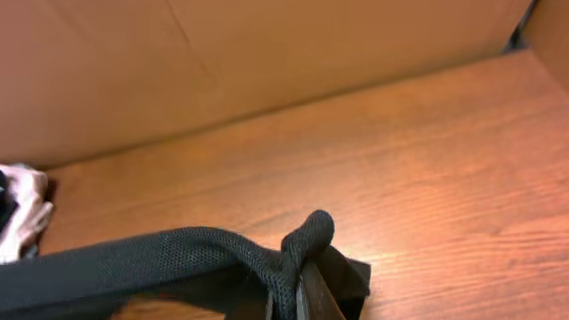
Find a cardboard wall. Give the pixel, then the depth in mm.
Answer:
(266, 47), 596 mm

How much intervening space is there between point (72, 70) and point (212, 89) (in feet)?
0.820

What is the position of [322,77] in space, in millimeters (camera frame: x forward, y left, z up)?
(701, -82, 180)

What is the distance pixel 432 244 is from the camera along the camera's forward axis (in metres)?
0.551

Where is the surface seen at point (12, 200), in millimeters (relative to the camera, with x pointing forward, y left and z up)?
(703, 597, -90)

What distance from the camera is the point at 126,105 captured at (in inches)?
26.15

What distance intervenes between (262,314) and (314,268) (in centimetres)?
2.5

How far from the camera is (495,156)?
1.985 feet

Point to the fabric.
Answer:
[167,257]

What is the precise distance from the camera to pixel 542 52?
2.211ft

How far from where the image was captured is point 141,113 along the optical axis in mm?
695

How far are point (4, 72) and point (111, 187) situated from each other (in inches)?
12.38

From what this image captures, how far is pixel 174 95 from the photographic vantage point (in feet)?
2.186

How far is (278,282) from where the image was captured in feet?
0.247

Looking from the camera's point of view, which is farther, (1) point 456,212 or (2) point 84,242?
(2) point 84,242

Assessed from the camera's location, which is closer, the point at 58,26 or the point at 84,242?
the point at 58,26

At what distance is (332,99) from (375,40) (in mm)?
168

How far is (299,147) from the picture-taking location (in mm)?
706

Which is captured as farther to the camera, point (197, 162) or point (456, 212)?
point (197, 162)
